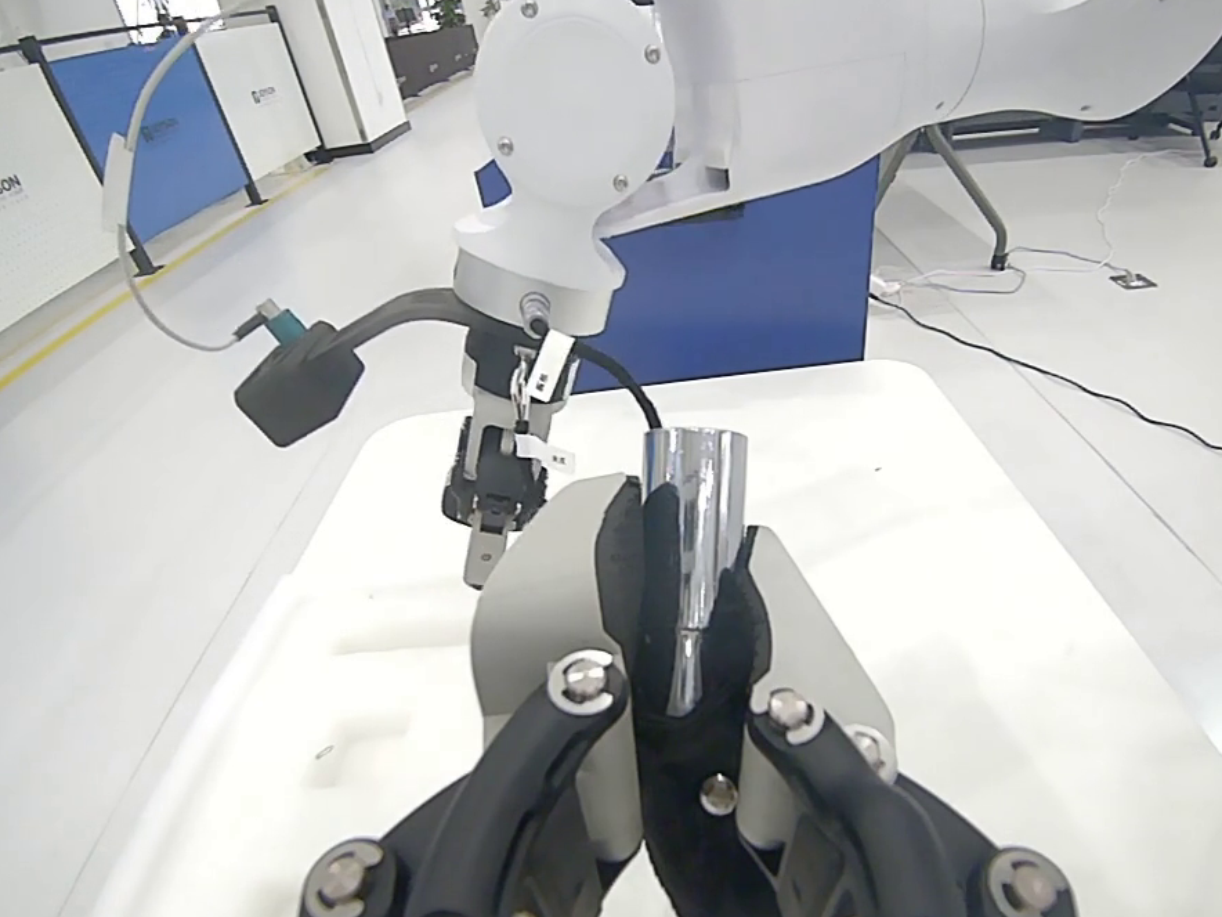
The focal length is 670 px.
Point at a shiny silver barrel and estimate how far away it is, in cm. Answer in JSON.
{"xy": [700, 461], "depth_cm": 12.7}
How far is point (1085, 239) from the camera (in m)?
2.62
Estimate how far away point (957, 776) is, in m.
0.35
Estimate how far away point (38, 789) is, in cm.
110.9
